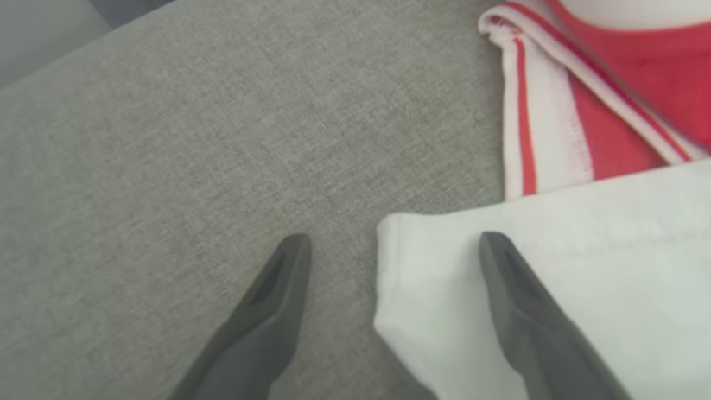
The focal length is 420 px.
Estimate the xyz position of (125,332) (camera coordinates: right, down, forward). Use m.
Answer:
(-0.051, 0.030, 0.100)

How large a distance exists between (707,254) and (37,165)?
17.5 centimetres

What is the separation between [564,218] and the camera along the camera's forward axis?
9.7cm

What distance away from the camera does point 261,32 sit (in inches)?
5.22

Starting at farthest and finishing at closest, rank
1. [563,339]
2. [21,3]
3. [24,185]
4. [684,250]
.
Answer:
1. [21,3]
2. [24,185]
3. [684,250]
4. [563,339]

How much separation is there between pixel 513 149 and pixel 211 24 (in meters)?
0.099

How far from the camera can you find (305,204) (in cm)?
10.7

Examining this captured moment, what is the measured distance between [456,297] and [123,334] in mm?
76

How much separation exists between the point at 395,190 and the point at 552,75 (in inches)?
2.26

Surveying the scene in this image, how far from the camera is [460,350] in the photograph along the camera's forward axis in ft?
0.298

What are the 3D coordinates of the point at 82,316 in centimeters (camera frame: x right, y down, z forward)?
(-6.3, 2.7, 10.3)

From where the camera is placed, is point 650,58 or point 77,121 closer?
point 650,58

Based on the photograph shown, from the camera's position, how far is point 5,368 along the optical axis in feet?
0.329

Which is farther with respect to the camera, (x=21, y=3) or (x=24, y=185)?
(x=21, y=3)

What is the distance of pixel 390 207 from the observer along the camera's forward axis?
0.105m

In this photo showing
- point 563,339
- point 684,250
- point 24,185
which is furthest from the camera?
point 24,185

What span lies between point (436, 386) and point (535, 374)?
2.8 centimetres

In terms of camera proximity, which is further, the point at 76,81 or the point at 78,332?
the point at 76,81

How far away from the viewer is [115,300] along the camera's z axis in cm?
10.4

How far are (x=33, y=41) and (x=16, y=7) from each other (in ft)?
0.106

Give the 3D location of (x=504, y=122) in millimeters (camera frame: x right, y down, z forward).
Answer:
(40, -21, 111)

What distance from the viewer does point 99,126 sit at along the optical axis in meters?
0.127

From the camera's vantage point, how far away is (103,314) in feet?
0.336
